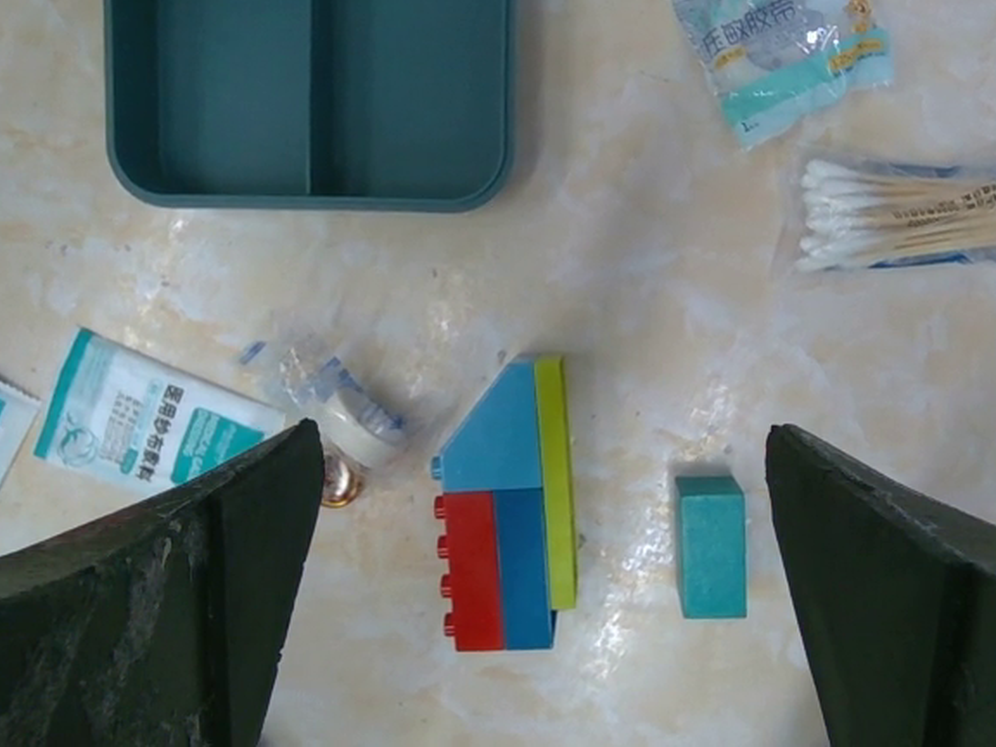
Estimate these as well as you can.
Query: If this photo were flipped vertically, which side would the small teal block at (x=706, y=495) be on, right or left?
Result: right
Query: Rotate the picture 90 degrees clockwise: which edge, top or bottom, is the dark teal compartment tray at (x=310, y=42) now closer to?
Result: top
